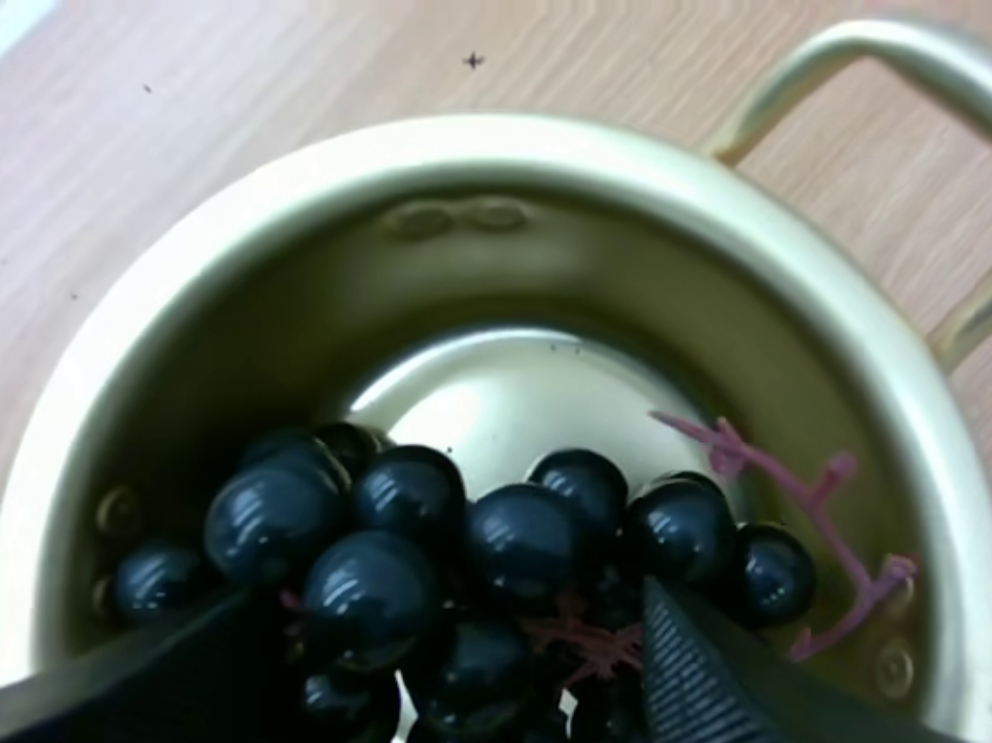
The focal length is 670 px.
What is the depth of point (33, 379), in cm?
18.5
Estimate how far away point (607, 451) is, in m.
0.17
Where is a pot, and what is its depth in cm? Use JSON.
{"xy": [484, 285], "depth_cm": 15.5}
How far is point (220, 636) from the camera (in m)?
0.09
